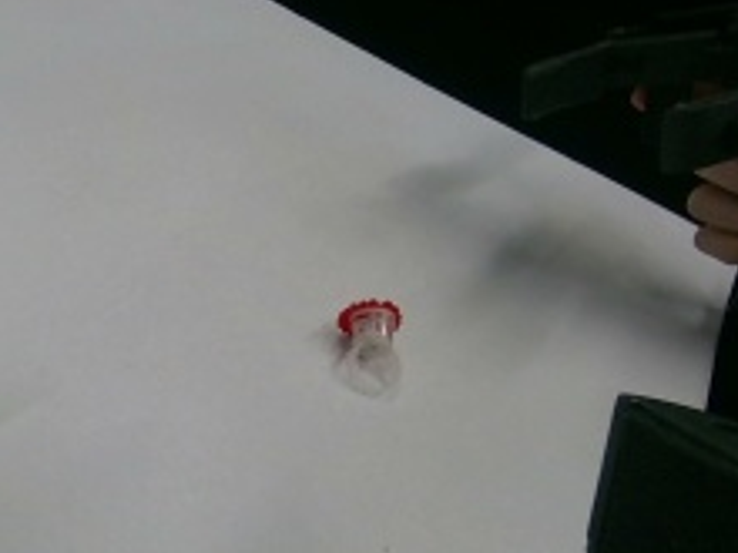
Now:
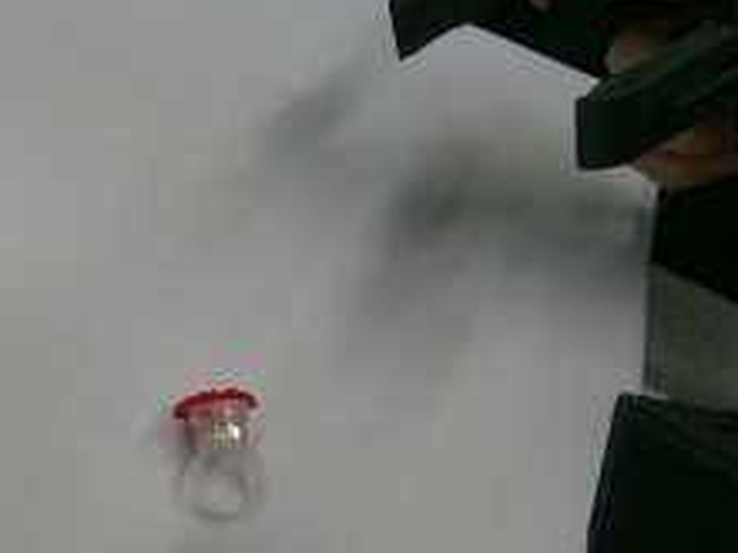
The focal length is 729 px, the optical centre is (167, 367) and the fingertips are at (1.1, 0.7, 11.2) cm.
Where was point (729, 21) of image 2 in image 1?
out of view
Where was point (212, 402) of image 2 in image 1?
[371, 308]
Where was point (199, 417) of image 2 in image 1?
[359, 319]
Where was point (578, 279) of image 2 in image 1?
[651, 337]
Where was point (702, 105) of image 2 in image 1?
out of view
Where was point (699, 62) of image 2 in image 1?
out of view
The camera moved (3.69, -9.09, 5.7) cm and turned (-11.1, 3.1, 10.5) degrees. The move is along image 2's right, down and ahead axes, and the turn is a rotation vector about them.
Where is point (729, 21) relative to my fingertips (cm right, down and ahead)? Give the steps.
In image 1: out of view, so can't triangulate
Estimated depth ≈ 19.4 cm
Right of the camera ≈ 15.1 cm
Down from the camera ≈ -9.3 cm
From the fingertips = (right, down, depth) - fingertips = (15.1, -9.3, 19.4) - (1.1, 0.7, 11.2) = (14.0, -10.0, 8.2) cm
Between the fingers? no
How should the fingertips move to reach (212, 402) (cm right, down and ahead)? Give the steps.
In image 1: (371, 308)
Lens distortion: small
Corrected for the turn = (371, 308) rotated by (11.1, -3.1, -10.5) degrees = (309, 130)
Parallax in y = 130 - 402 = -272 px
Pixels from centre = 130 - 367 = -237 px
Depth = (focal length × move down - pixels from centre × move ahead) / parallax = (729 × (-9.09) - (-237) × 5.7) / (-272) = (-6626.61 - (-1350.9)) / (-272) = -5275.71 / (-272) = 19.4 cm
Right of the camera = (x - centre x) × depth / focal length = (212 - 167) × 19.4 / 729 = 1.2 cm
Down from the camera = (y - centre y) × depth / focal length = (402 - 367) × 19.4 / 729 = 0.9 cm
From the fingertips = (right, down, depth) - fingertips = (1.2, 0.9, 19.4) - (1.1, 0.7, 11.2) = (0.1, 0.2, 8.2) cm
Between the fingers? no
